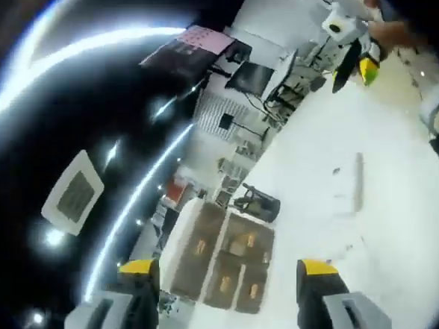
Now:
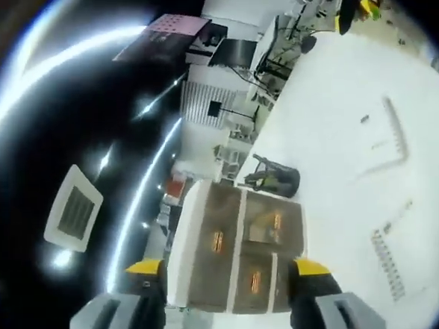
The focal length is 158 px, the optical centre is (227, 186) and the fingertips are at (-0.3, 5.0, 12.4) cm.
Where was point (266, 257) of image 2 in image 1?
[236, 267]
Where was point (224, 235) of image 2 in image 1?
[207, 245]
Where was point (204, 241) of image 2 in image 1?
[190, 248]
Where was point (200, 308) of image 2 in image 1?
[179, 295]
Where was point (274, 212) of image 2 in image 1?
[250, 234]
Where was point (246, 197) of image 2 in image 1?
[228, 219]
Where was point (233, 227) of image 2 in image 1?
[214, 241]
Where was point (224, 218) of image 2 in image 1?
[209, 232]
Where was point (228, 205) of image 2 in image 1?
[215, 222]
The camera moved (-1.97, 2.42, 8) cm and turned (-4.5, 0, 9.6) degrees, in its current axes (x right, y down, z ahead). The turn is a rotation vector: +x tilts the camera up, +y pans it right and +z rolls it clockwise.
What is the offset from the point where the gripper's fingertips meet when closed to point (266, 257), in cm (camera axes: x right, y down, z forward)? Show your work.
In image 1: (236, 267)
Lens distortion: too large to triangulate
Depth: about 24.5 cm
Right of the camera: about 6.6 cm
Down from the camera: about 12.2 cm
Offset = (right, down, depth) - fingertips = (6.6, 12.2, 24.5) - (-0.3, 5.0, 12.4) = (6.9, 7.2, 12.1) cm
Between the fingers? no
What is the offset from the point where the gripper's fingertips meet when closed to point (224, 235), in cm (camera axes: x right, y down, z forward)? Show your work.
In image 1: (207, 245)
Lens distortion: small
With the camera's turn undone = (207, 245) rotated by (4.5, 0, -9.6) degrees = (216, 234)
Parallax in x = 216 - 224 = -8 px, too small to triangulate
Depth: about 24.7 cm
Right of the camera: about -0.5 cm
Down from the camera: about 8.0 cm
Offset = (right, down, depth) - fingertips = (-0.5, 8.0, 24.7) - (-0.3, 5.0, 12.4) = (-0.2, 3.0, 12.3) cm
Between the fingers? no
